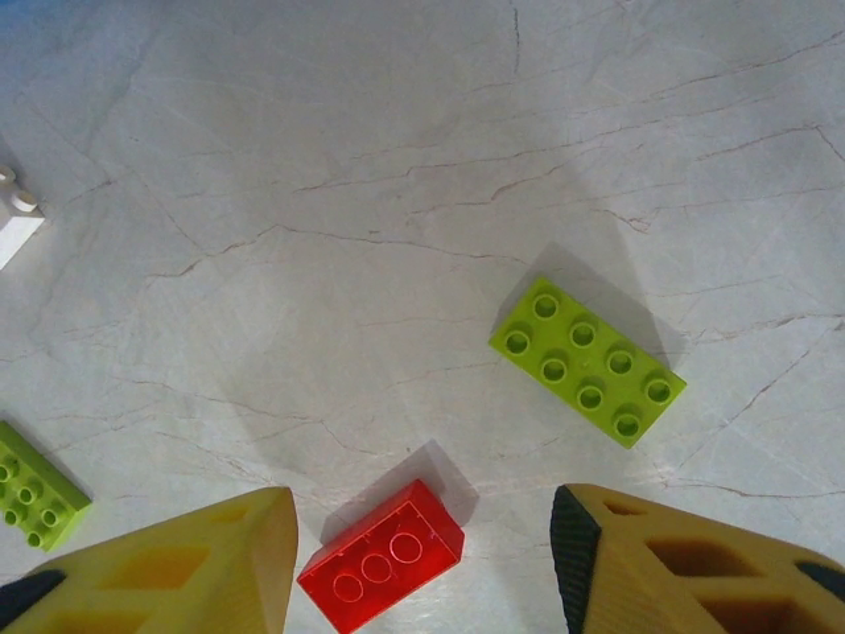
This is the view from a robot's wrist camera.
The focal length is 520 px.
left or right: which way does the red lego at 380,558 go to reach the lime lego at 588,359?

right

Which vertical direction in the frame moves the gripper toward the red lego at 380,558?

down

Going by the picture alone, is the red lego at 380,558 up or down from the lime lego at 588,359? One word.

down

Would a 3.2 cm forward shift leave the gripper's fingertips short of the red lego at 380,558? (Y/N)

Y

